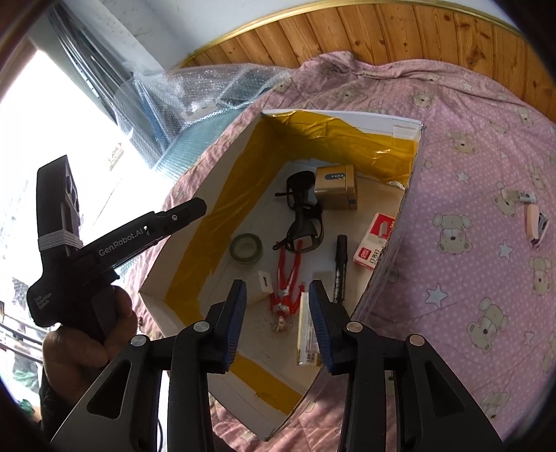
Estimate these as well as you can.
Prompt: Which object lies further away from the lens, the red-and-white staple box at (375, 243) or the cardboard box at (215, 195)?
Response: the cardboard box

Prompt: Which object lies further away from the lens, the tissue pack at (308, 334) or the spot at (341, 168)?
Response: the spot at (341, 168)

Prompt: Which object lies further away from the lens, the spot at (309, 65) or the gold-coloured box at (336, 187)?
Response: the spot at (309, 65)

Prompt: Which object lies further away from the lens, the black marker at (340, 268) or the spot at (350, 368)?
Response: the black marker at (340, 268)

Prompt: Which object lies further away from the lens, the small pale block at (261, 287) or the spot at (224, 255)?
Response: the spot at (224, 255)

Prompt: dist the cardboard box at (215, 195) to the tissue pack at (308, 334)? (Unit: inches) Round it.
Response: around 8 inches

